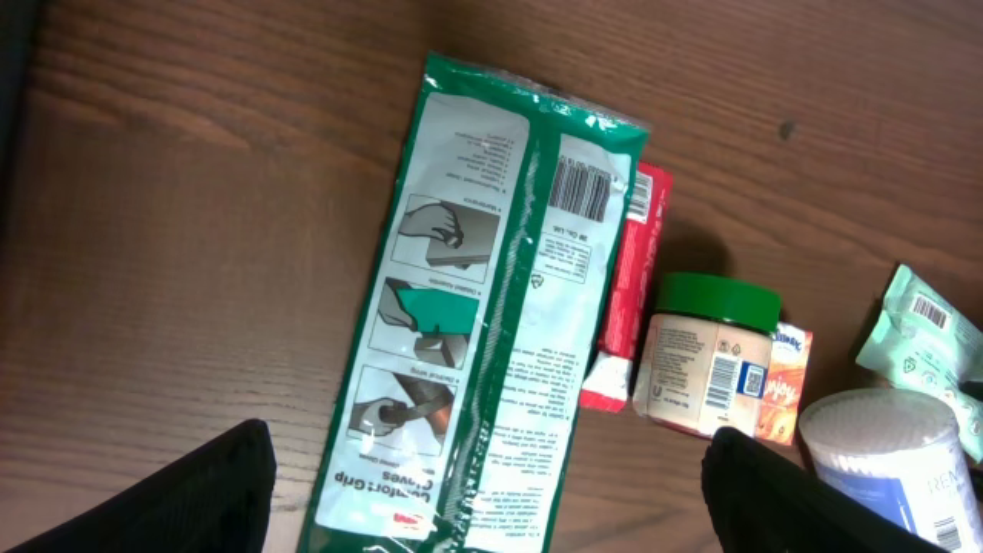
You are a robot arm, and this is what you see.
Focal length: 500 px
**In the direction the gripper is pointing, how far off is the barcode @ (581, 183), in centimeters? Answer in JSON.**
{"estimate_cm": 21.4}

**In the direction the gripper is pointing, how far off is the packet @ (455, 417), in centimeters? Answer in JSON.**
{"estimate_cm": 13.5}

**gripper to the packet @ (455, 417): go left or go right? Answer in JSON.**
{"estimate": "left"}

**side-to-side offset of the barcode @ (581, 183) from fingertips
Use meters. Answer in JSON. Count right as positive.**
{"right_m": 0.050}

